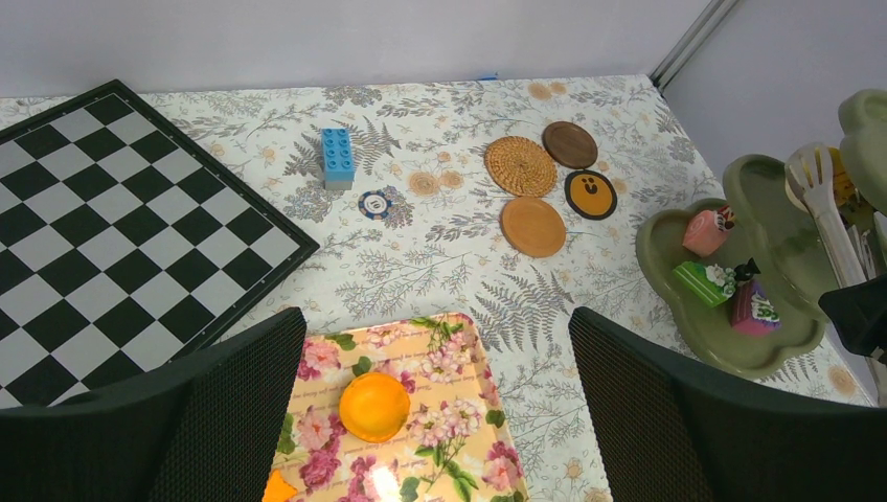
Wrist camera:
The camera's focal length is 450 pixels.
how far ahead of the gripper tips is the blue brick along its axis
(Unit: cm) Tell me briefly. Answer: Something like 36.8 cm.
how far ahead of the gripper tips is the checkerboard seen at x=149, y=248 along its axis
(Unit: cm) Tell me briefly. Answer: Something like 20.3 cm.
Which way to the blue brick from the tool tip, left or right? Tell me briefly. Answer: Left, that's it.
